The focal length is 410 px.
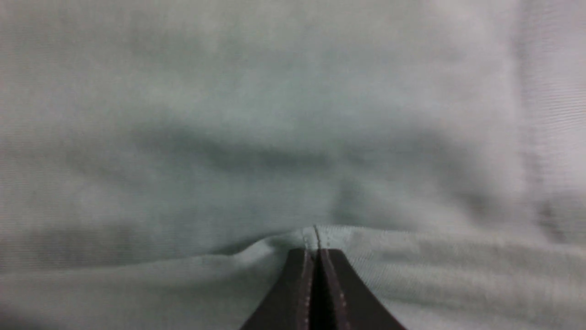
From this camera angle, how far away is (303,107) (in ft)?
0.45

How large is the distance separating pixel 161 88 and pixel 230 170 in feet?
0.12

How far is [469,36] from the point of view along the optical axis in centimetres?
14.0

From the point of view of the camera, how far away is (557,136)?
0.14 metres

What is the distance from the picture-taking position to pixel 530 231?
0.447ft

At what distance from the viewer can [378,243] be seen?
13.2 centimetres

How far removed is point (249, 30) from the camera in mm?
140

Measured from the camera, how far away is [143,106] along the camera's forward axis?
13.5 centimetres

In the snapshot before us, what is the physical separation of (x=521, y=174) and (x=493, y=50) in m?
0.04

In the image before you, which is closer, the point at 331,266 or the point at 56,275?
the point at 331,266

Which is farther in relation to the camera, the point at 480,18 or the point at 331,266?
the point at 480,18

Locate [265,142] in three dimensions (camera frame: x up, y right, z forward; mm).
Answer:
(10, -12, 135)

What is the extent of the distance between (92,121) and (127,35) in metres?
0.03

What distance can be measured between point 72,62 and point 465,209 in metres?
0.14

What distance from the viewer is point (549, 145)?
0.462 feet

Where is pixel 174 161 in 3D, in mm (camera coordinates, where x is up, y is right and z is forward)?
(4, -41, 134)

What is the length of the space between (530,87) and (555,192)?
1.43 inches

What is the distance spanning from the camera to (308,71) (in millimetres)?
140

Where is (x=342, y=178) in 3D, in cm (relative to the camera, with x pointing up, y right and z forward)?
(-0.2, 1.3, 13.6)

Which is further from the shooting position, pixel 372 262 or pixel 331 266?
pixel 372 262

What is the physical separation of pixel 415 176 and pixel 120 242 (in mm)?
97
